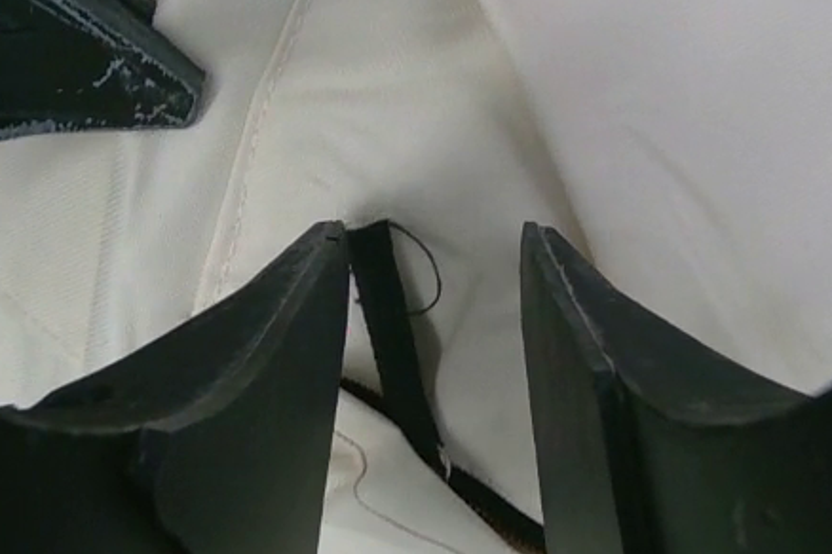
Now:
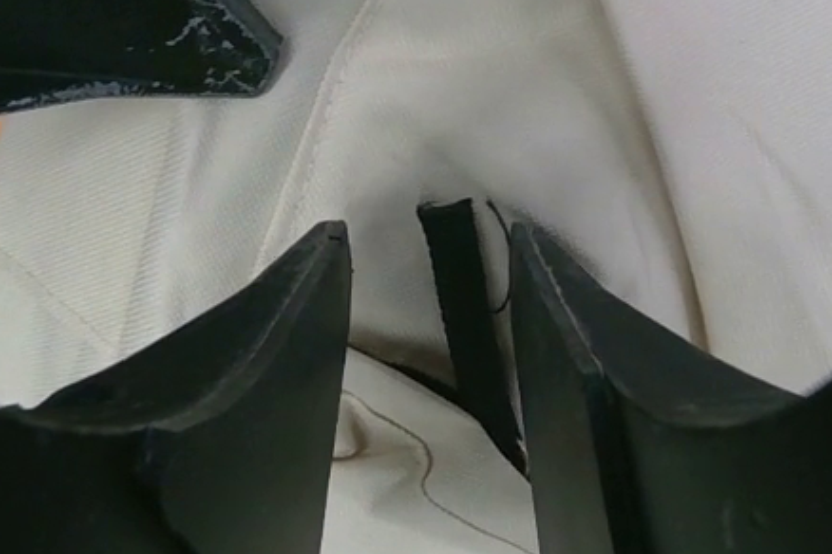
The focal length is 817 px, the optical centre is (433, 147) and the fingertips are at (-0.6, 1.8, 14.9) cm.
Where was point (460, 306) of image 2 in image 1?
[383, 320]
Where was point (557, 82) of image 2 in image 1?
[462, 107]
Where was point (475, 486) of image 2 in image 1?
[408, 491]
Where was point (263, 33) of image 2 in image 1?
[184, 70]
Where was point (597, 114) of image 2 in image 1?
[501, 137]
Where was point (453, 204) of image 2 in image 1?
[372, 225]
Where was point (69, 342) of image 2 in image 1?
[45, 356]
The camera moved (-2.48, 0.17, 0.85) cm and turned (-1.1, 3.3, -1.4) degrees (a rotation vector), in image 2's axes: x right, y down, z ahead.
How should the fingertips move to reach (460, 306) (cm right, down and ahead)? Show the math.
Match in image 1: (383, 320)
Lens distortion: small
With the camera's turn undone = (383, 320) rotated by (1.1, -3.3, 1.4) degrees = (332, 303)
Disparity in x = 332 − 460 = -128 px
Pixels from centre = 332 − 433 = -101 px
Depth = (focal length × move right − pixels from centre × move ahead) ÷ disparity = (817 × (-2.48) − (-101) × 0.85) ÷ (-128) = (-2026.16 − (-85.85)) ÷ (-128) = -1940.31 ÷ (-128) = 15.2 cm
Right of the camera = (x − centre x) × depth ÷ focal length = (460 − 433) × 15.2 ÷ 817 = 0.5 cm
Down from the camera = (y − centre y) × depth ÷ focal length = (306 − 147) × 15.2 ÷ 817 = 3.0 cm
Offset = (right, down, depth) − fingertips = (0.5, 3.0, 15.2) − (-0.6, 1.8, 14.9) = (1.1, 1.2, 0.3) cm
If I closed now, would that point be between the fingertips? yes
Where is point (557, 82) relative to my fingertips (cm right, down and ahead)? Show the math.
Match in image 1: (462, 107)
Lens distortion: small
With the camera's turn undone = (462, 107) rotated by (1.1, -3.3, 1.4) degrees = (416, 91)
Disparity in x = 416 − 557 = -141 px
Pixels from centre = 416 − 433 = -17 px
Depth = (focal length × move right − pixels from centre × move ahead) ÷ disparity = (817 × (-2.48) − (-17) × 0.85) ÷ (-141) = (-2026.16 − (-14.45)) ÷ (-141) = -2011.71 ÷ (-141) = 14.3 cm
Right of the camera = (x − centre x) × depth ÷ focal length = (557 − 433) × 14.3 ÷ 817 = 2.2 cm
Down from the camera = (y − centre y) × depth ÷ focal length = (82 − 147) × 14.3 ÷ 817 = -1.1 cm
Offset = (right, down, depth) − fingertips = (2.2, -1.1, 14.3) − (-0.6, 1.8, 14.9) = (2.8, -2.9, -0.6) cm
If I closed now, would that point be between the fingertips? no
